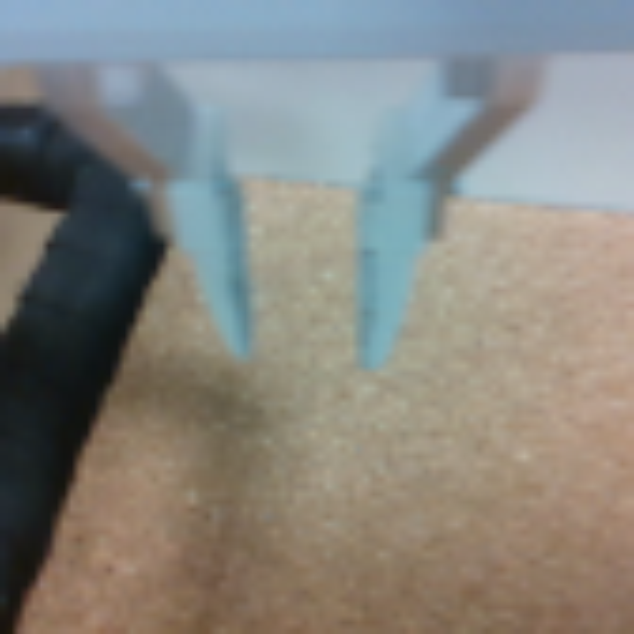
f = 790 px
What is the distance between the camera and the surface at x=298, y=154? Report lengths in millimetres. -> ~456 millimetres.
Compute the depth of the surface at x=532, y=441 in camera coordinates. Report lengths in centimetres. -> ~37.3 centimetres.
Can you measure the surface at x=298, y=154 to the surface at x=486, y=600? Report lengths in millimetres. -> ~259 millimetres.
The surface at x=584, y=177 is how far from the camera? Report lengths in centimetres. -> ~44.5 centimetres.
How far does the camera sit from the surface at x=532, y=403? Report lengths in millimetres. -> ~386 millimetres.
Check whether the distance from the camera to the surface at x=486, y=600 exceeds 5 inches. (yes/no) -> Yes.
